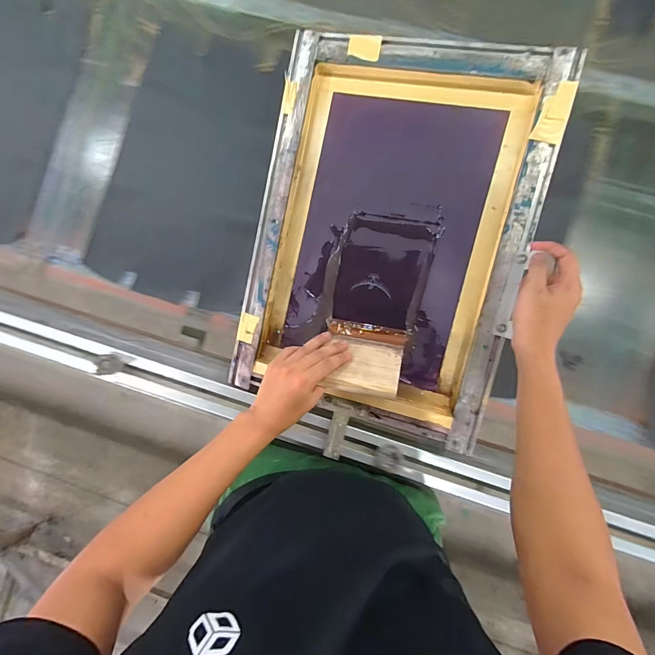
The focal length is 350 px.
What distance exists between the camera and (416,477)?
56.5 centimetres

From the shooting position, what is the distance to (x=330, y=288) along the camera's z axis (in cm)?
57.0

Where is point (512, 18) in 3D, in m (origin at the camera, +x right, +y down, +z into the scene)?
(0.315, -0.527, 0.603)

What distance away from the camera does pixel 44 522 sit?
136.3 centimetres

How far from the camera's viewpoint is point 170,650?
0.650ft

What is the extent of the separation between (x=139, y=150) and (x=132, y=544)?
611 mm

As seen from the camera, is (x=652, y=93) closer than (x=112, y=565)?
No

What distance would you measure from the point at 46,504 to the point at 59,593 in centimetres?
142.6

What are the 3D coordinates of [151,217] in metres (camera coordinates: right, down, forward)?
(-0.311, -0.196, 0.627)

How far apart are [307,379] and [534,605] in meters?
0.318

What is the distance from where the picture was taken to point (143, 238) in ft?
2.075

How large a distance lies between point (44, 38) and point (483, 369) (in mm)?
960

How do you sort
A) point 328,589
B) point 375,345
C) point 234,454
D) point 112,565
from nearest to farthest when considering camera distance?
point 328,589, point 112,565, point 234,454, point 375,345

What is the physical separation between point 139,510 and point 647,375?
731 mm

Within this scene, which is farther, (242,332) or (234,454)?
(242,332)

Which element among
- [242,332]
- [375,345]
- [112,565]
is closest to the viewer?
[112,565]

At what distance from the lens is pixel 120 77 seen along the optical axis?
647 millimetres

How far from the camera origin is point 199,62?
2.067 feet

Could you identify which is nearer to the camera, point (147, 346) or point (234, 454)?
point (234, 454)

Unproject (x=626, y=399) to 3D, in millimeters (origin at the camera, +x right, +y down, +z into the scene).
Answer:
(475, 114, 563)

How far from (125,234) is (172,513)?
48.9 cm

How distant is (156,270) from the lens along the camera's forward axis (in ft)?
2.087

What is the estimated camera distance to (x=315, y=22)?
619 millimetres
